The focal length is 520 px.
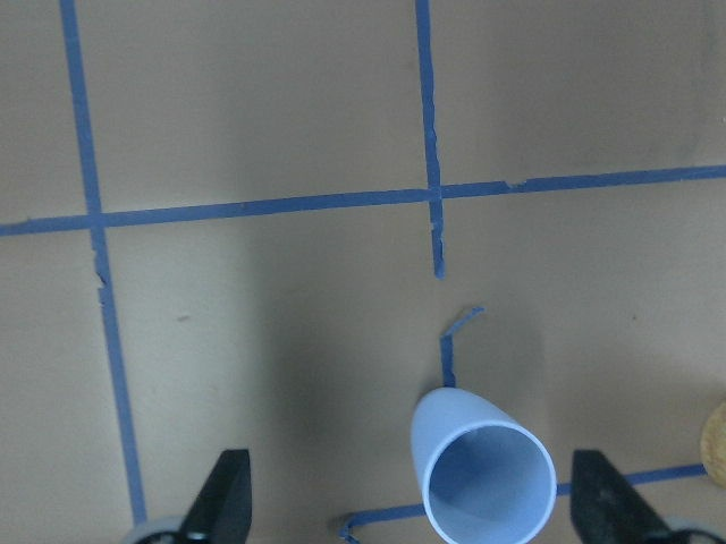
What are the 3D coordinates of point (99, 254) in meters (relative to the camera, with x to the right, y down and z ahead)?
(-0.200, -0.012, 0.391)

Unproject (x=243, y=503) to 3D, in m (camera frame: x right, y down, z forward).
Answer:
(-0.033, 0.061, 0.138)

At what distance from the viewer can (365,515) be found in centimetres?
43.3

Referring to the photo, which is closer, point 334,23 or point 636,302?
point 334,23

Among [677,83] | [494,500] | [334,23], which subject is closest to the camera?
[494,500]

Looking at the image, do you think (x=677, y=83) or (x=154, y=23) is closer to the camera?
(x=154, y=23)

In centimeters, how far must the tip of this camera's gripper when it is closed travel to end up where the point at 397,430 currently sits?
27.7

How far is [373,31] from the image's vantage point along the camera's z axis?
0.40 meters

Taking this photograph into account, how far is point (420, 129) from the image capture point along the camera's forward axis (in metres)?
0.41

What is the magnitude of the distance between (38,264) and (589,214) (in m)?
0.43

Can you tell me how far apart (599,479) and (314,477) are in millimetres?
333

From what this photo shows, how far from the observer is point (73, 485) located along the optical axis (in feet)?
1.32

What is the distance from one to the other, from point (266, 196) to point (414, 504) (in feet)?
0.92

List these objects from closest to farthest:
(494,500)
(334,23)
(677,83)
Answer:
(494,500)
(334,23)
(677,83)

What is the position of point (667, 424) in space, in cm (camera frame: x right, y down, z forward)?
(26.0, 13.3, 45.5)

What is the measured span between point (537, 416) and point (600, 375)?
6.4 cm

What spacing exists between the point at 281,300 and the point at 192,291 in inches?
2.67

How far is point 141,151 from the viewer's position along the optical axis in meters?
0.39

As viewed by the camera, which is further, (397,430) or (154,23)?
(397,430)

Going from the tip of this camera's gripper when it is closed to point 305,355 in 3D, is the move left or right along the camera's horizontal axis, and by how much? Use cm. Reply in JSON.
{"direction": "left", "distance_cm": 6.1}

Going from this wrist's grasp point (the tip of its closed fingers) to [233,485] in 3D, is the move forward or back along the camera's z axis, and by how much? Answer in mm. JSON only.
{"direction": "back", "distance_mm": 33}

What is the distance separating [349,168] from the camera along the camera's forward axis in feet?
1.32

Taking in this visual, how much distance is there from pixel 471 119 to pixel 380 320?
17.2cm

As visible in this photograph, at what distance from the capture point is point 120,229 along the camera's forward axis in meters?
0.39

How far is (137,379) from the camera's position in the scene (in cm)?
40.2

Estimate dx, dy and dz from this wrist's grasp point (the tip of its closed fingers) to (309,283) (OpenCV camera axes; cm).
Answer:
(-5.8, -4.9, 24.8)

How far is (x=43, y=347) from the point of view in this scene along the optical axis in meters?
0.39
